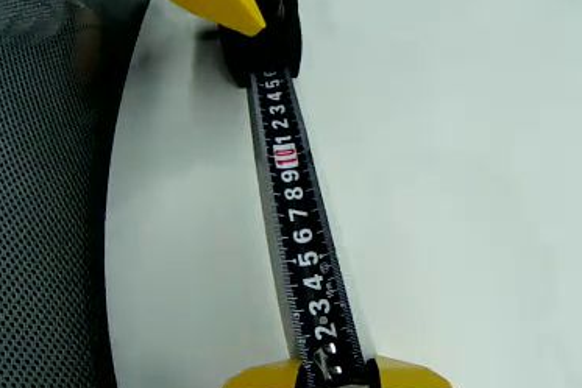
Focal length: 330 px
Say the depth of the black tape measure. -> 0.123m
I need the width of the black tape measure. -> 0.026m
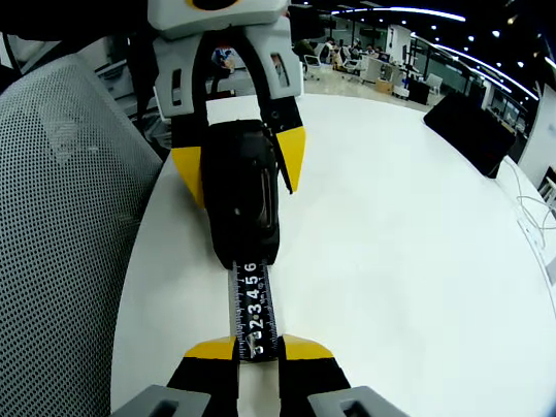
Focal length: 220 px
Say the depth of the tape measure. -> 0.127m
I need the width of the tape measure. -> 0.023m
